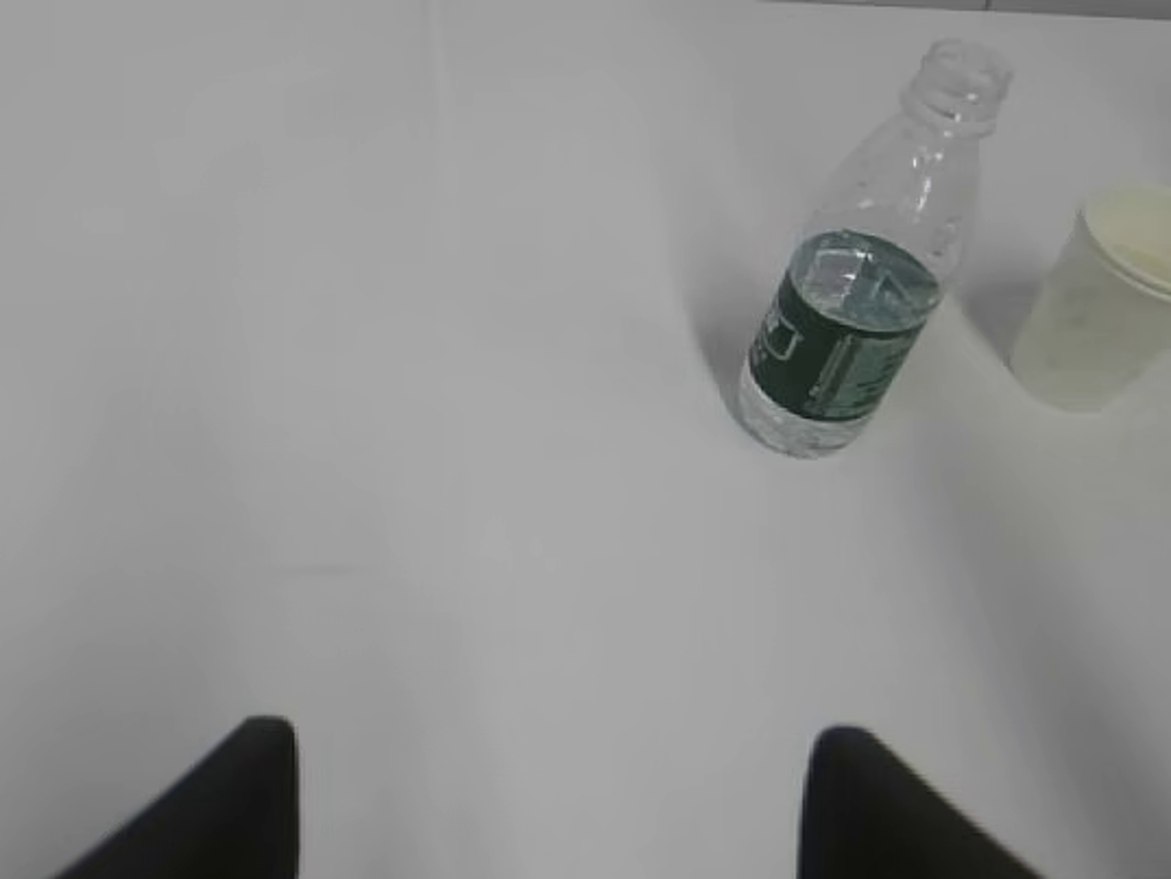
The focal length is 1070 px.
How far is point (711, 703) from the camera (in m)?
0.38
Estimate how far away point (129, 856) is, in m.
0.09
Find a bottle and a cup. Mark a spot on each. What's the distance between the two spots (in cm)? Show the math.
Bottle: pixel (858, 271), depth ≈ 38.6 cm
Cup: pixel (1124, 295), depth ≈ 44.7 cm
Offset in the image plane ≈ 12.7 cm
Depth offset = 44.7 − 38.6 = 6.1 cm
Distance = √(offset in the image plane² + depth offset²) = √(12.7² + 6.1²) = 14.1 cm
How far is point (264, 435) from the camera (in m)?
0.42
